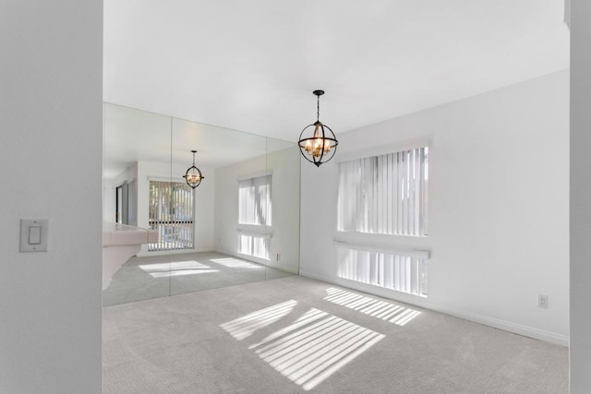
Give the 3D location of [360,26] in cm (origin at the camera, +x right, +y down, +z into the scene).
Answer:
(48, -126, 228)

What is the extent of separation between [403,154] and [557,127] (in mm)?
1674

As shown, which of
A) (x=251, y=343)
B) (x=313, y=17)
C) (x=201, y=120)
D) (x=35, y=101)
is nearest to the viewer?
(x=35, y=101)

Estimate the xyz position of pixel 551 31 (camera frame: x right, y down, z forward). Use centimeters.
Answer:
(193, -125, 233)

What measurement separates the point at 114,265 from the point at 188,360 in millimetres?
1200

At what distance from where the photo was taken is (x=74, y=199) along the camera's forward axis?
1065mm

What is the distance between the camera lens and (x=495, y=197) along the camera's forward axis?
11.1ft

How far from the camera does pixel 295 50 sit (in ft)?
8.59

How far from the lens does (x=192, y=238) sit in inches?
181

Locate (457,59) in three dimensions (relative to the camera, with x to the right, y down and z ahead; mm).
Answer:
(1437, -1220, 2742)

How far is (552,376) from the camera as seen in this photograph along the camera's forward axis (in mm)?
2340

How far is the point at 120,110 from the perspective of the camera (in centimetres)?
398

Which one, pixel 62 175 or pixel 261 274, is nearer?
pixel 62 175

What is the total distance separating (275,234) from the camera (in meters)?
5.50

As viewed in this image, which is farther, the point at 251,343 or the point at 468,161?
the point at 468,161

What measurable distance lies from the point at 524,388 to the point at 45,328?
112 inches

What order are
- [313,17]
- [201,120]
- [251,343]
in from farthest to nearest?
[201,120]
[251,343]
[313,17]

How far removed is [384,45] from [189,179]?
3.21 meters

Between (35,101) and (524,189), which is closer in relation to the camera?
(35,101)

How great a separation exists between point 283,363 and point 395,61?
9.00ft

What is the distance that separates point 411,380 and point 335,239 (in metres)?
3.03

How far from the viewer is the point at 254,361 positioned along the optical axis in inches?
97.5

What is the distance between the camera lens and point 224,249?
495cm
